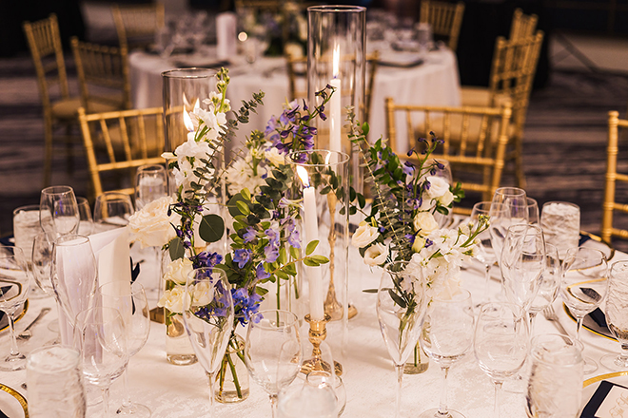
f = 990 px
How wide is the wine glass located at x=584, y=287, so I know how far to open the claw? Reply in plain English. The true width of the wine glass located at x=584, y=287 is 0.08 m.
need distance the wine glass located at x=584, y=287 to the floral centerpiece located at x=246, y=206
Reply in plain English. The distance separating the wine glass located at x=584, y=287 and the floral centerpiece located at x=246, y=206 is roughly 0.63 m.
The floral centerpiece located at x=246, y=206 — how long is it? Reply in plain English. At full length, the floral centerpiece located at x=246, y=206 measures close to 0.47 m.
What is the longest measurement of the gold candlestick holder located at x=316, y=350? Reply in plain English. Lengthwise, the gold candlestick holder located at x=316, y=350 comes in at around 0.09 m.
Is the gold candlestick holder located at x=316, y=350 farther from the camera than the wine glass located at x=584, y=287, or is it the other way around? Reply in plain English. Out of the gold candlestick holder located at x=316, y=350 and the wine glass located at x=584, y=287, the one further from the camera is the wine glass.
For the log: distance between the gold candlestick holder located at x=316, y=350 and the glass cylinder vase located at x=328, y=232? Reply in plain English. Between the gold candlestick holder located at x=316, y=350 and the glass cylinder vase located at x=328, y=232, the distance is 0.23 m.
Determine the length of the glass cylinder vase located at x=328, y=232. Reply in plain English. Lengthwise, the glass cylinder vase located at x=328, y=232 comes in at around 0.34 m.
